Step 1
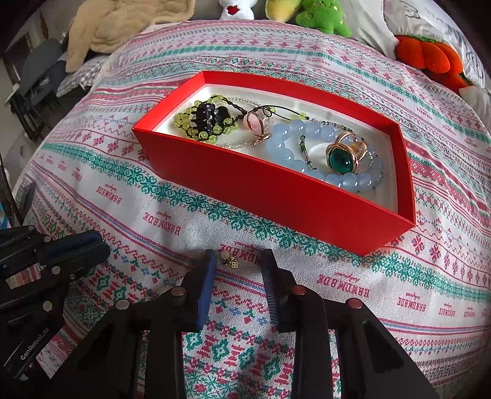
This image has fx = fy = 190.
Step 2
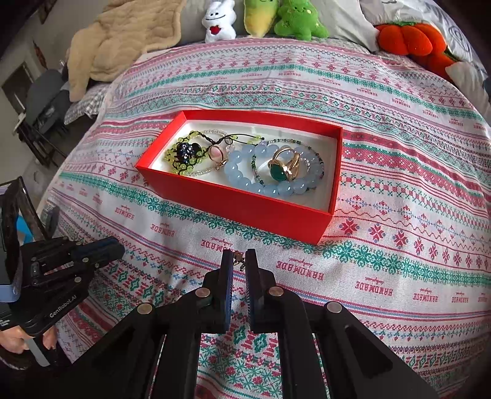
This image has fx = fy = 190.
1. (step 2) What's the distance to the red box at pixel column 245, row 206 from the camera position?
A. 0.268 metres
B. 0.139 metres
B. 0.139 metres
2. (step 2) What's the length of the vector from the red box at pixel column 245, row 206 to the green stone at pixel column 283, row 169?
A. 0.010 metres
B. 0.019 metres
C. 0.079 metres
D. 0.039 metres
D. 0.039 metres
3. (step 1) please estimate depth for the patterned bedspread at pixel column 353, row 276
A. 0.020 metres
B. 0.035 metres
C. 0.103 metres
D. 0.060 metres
C. 0.103 metres
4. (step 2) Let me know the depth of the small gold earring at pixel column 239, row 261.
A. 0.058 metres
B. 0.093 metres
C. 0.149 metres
C. 0.149 metres
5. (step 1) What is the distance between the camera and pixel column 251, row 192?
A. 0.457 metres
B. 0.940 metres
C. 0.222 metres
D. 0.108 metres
D. 0.108 metres
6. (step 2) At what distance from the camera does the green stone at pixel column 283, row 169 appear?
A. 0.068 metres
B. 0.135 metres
B. 0.135 metres
